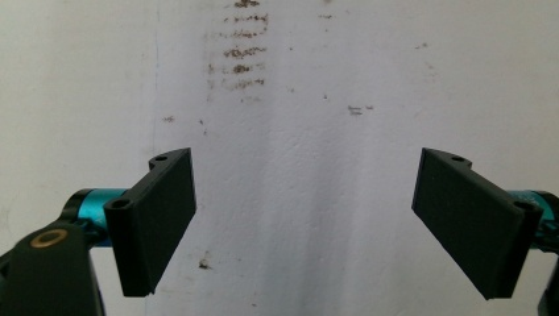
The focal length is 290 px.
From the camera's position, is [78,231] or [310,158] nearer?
[78,231]

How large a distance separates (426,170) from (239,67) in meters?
0.140

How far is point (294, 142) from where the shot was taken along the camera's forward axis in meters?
0.188

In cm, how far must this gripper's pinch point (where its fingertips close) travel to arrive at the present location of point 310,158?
7.5

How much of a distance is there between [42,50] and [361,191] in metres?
0.253

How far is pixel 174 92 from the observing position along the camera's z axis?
0.199 meters

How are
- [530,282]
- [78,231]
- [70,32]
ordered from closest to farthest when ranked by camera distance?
[78,231]
[530,282]
[70,32]

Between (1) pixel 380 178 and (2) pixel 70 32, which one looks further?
(2) pixel 70 32

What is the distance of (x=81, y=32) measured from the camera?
20.9 centimetres

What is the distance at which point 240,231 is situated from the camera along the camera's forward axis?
0.190 meters

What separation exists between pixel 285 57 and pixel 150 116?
10.2 cm

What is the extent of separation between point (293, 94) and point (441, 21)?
105 mm

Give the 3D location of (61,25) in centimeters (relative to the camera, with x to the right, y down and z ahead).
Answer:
(-16.2, -9.8, 21.1)

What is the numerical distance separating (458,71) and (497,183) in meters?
0.074

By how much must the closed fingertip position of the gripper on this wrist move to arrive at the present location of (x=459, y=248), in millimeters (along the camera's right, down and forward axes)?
(42, 20, -31)

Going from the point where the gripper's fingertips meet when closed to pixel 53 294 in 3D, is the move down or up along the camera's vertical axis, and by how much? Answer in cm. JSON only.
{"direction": "down", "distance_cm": 1.6}

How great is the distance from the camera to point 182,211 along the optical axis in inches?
3.81

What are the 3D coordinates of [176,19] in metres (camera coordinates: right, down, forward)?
(-0.072, -0.098, 0.201)

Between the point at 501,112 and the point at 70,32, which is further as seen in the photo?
the point at 70,32

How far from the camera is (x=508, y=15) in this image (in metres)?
0.177

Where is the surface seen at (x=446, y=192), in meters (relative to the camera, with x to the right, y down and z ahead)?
(0.052, 0.011, 0.088)

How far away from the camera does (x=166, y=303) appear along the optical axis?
0.636ft

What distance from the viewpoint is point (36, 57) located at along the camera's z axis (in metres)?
0.213

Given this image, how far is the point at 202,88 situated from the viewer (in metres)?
0.197

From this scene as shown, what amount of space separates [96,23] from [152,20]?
0.143ft

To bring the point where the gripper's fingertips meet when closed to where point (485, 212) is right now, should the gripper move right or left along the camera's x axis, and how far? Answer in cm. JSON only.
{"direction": "right", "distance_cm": 4.2}

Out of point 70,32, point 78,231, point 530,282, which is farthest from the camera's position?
point 70,32
